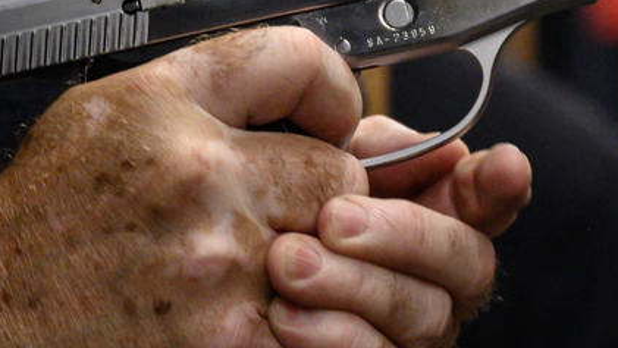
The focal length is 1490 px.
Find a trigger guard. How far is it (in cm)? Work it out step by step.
Location: (473, 115)
Opposite edges: (373, 169), (521, 24)
Size in the image = √((521 - 373)² + (169 - 24)²) = 207 px
Physical size ≈ 5.6 cm
Distance from the camera = focal length × physical size / size in the image = 1490 × 5.6 / 207 = 40.3 cm
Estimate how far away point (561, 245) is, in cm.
46.4
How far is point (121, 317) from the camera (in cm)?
37.9
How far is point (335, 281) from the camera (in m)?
0.388
